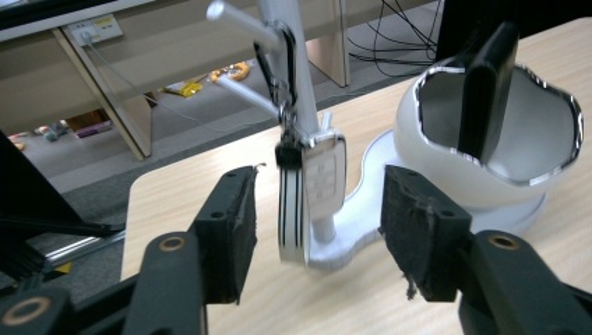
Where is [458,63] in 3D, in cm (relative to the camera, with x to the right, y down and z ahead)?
(12.9, -8.3, 23.9)

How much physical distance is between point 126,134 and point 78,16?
0.53 metres

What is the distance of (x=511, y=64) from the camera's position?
22.4cm

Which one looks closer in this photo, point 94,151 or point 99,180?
point 99,180

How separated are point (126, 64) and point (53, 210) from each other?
0.63m

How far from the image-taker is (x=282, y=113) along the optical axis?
173mm

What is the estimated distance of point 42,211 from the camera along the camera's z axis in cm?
105.6

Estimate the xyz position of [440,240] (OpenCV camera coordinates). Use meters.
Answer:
(0.034, 0.017, 0.072)

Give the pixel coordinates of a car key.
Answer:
(312, 200)

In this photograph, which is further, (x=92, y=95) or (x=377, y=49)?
(x=377, y=49)

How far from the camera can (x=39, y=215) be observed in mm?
1059

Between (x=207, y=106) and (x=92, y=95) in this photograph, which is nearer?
(x=92, y=95)

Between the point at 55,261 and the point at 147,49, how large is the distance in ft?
2.96

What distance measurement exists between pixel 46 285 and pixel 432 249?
1421 millimetres

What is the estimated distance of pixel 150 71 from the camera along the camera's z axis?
1.31 metres

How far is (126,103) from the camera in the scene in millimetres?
1507

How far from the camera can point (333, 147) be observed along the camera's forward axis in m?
0.20

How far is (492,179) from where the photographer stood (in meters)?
0.20
